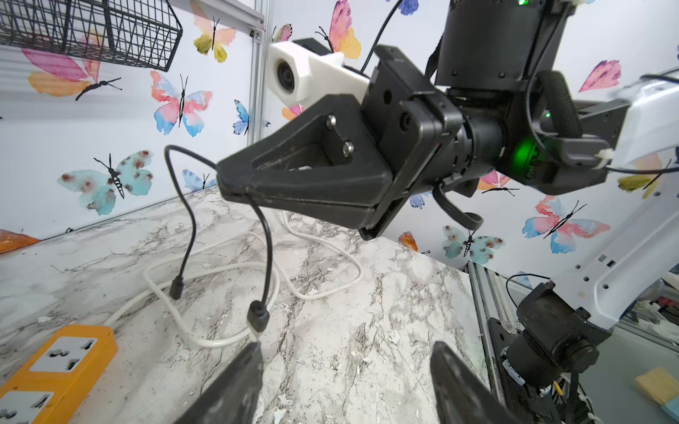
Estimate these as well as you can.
Input: how much left or right till im lined up with the orange power strip
Output: 25.6 cm to the left
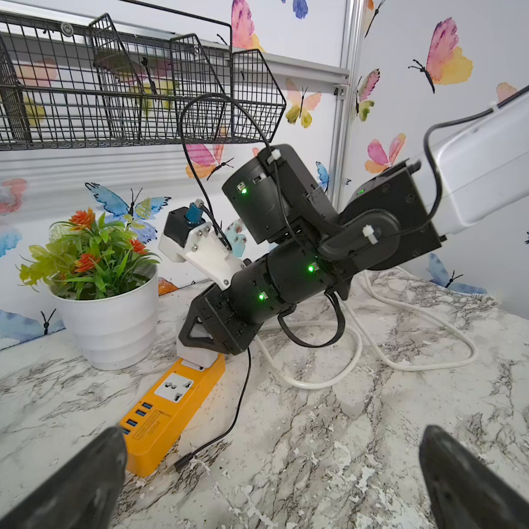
Input: how much left or right till im lined up with the orange power strip
Output: 11.6 cm to the left
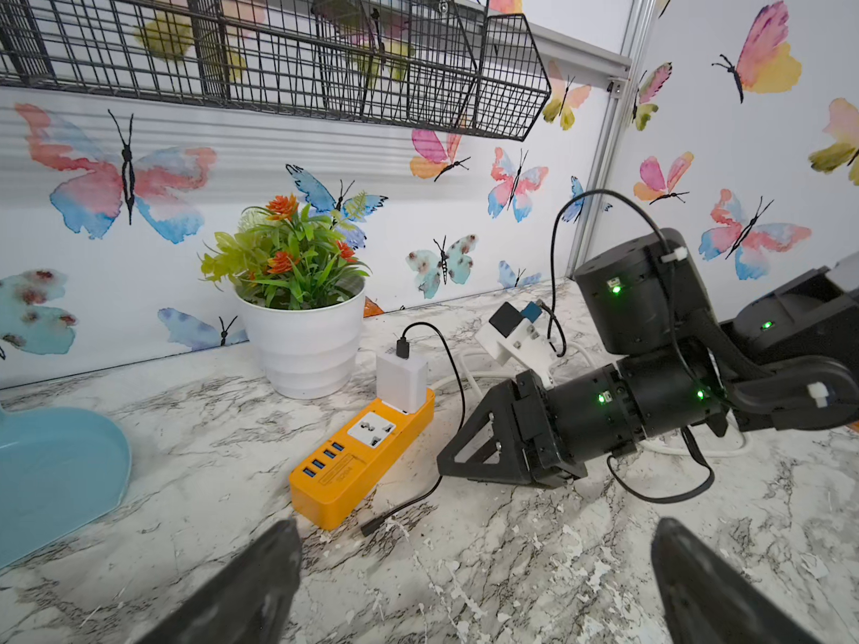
Input: how much left or right till im lined up with the orange power strip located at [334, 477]
Output: 11.0 cm to the left
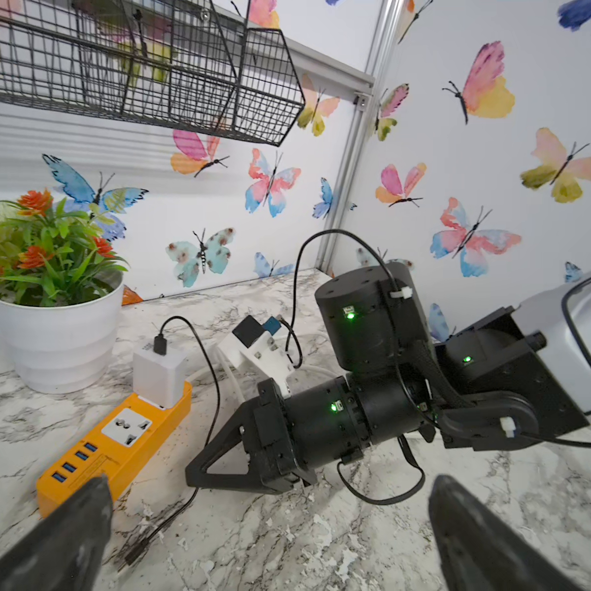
Input: how much left or right till im lined up with the orange power strip
Output: 13.0 cm to the left
